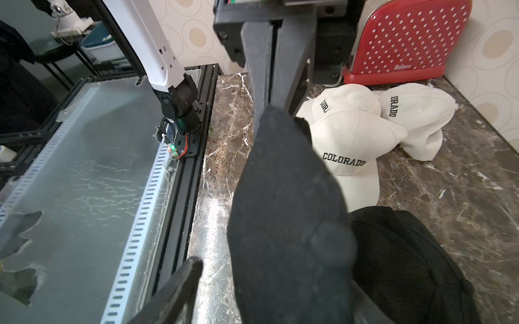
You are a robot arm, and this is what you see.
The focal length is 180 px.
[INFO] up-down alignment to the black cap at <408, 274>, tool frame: down by 119 millimetres
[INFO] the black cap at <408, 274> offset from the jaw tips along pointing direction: 74 millimetres
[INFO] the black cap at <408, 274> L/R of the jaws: right
